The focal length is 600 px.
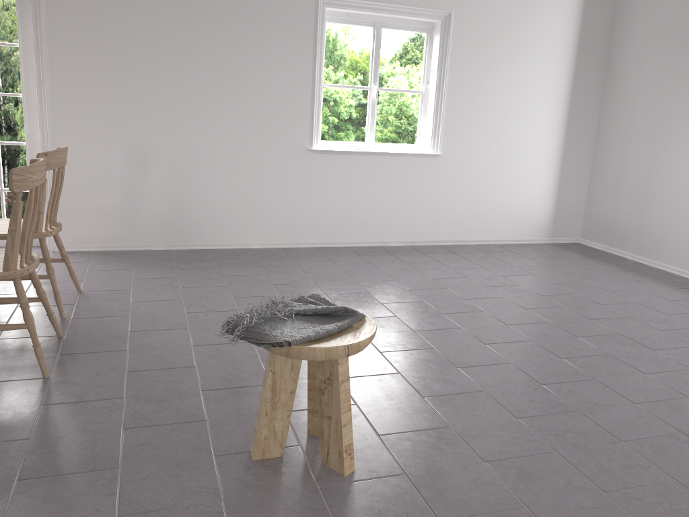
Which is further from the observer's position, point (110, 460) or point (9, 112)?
point (9, 112)

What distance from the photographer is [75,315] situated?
3311mm

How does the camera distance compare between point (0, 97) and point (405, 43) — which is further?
point (405, 43)

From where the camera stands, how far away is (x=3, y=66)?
14.6 feet

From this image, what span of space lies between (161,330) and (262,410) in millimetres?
1347

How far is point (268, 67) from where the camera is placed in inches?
190

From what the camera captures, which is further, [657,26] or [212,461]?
[657,26]

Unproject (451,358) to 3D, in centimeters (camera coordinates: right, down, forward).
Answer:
(54, 50, 301)

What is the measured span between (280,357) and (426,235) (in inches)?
150

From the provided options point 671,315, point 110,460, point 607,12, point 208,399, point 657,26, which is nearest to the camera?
point 110,460

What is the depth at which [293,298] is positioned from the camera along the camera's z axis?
7.31ft

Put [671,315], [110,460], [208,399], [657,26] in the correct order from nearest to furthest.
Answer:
[110,460] → [208,399] → [671,315] → [657,26]

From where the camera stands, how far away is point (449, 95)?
537cm

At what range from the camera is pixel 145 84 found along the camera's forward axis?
4.57 m

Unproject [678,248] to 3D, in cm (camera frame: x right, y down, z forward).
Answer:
(283, -9, 506)

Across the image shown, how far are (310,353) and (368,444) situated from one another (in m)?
0.57

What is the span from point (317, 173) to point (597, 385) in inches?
121

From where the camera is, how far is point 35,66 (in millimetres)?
4344

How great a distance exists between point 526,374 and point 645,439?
2.08 ft

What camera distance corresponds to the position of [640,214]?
17.8ft

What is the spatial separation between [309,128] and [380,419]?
3224mm

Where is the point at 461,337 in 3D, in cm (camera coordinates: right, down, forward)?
(65, 44, 331)

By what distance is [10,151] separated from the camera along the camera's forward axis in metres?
4.58
